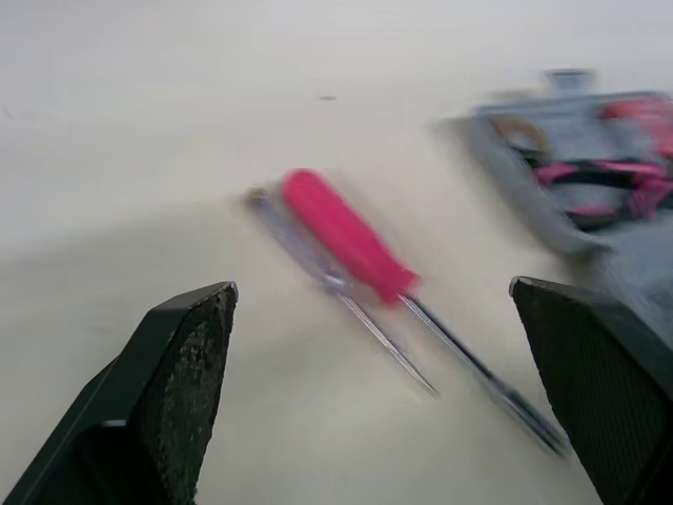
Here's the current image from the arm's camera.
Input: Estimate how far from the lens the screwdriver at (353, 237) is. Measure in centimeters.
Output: Roughly 19.8cm.
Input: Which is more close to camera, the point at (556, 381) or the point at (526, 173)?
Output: Pretty sure it's the point at (556, 381).
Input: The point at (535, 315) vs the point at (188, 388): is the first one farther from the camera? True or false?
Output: True.
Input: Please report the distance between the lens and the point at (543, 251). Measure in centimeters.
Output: Its depth is about 21.5cm.
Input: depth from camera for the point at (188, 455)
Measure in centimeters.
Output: It's about 6.9cm away.
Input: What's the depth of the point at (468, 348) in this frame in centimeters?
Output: Looks like 17.4cm.
